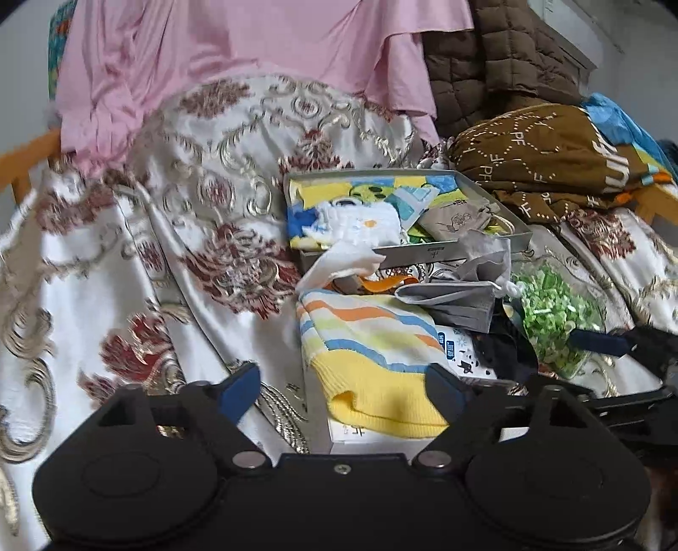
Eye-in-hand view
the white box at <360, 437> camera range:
151 mm.
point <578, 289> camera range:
280 mm.
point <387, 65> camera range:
666 mm.
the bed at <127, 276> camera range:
207 mm.
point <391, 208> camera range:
420 mm.
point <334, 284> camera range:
285 mm.
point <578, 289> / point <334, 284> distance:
268 mm.
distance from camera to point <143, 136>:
469 mm.
